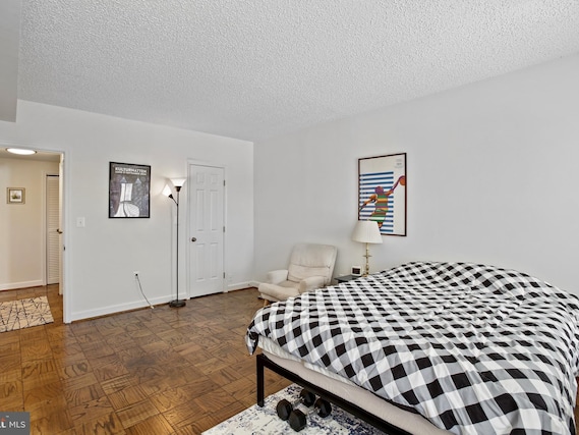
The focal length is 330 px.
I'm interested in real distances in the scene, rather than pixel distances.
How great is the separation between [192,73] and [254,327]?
2158 millimetres

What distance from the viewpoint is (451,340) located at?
165 cm

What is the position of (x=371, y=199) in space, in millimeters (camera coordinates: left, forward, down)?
(-975, 3893, -217)

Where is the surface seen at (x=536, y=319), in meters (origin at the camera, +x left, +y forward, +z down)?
(-1.44, 1.93, 0.59)

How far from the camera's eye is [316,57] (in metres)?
2.55

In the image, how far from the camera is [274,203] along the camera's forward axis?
524cm

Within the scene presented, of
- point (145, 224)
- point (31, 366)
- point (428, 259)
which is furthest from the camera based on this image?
point (145, 224)

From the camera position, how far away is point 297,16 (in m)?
2.02

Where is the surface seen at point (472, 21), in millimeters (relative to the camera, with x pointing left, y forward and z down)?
(-1166, 2103, -1245)

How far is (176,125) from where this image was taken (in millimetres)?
4505

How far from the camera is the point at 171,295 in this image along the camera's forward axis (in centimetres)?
466

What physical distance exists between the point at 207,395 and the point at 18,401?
126 cm

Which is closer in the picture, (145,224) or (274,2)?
(274,2)

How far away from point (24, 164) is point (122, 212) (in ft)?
8.91

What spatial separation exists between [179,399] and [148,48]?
2.52 m

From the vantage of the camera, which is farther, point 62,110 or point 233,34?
point 62,110

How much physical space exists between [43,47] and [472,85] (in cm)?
356

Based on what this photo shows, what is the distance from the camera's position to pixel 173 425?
2000 millimetres

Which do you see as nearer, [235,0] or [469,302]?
[235,0]

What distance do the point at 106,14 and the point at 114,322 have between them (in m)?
3.21

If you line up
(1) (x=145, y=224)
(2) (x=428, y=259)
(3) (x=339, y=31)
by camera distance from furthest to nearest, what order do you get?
(1) (x=145, y=224) → (2) (x=428, y=259) → (3) (x=339, y=31)

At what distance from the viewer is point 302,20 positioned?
6.78 ft

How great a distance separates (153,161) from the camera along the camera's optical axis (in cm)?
442
